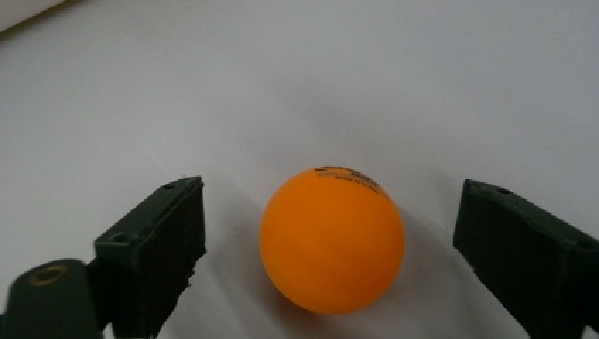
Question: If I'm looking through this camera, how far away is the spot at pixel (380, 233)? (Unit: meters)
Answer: Around 0.076 m.

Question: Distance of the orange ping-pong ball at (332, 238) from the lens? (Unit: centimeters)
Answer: Around 7.4 cm.

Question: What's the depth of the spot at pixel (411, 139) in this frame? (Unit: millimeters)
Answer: Around 125 mm.

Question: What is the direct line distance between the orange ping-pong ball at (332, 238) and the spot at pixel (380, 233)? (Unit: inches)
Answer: Around 0.5 in.

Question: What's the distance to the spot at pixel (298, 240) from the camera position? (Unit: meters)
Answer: Around 0.077 m.

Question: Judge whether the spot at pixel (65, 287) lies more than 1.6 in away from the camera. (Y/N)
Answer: Y.

